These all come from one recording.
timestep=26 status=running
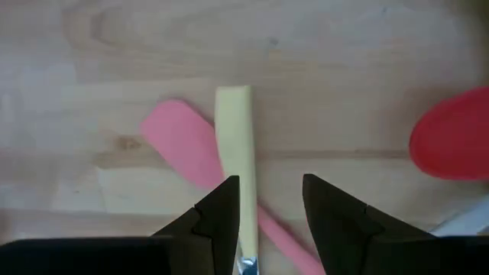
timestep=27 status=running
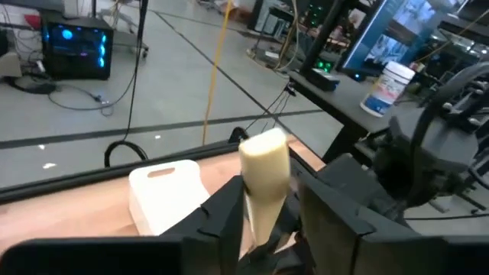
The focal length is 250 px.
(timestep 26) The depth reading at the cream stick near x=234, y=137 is 14 centimetres.
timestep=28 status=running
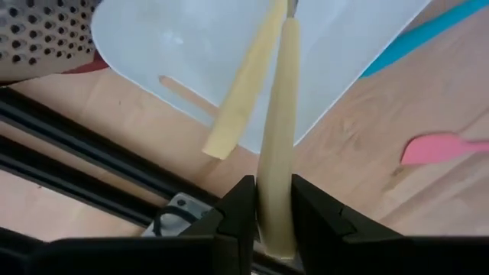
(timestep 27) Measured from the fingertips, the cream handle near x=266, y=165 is 2 centimetres away.
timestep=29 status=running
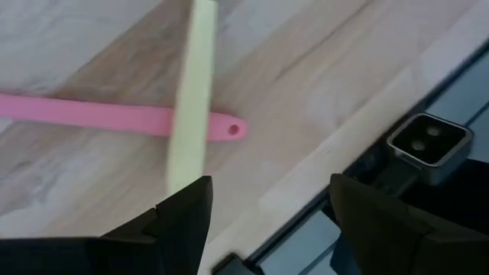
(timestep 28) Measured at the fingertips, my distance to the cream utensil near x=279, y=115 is 3 centimetres.
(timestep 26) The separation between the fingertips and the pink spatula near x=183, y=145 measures 7 centimetres.
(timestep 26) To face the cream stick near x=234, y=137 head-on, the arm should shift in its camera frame up.
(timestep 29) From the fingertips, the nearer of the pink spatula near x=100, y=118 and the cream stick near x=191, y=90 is the cream stick.
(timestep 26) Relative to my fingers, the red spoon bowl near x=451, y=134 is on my right.
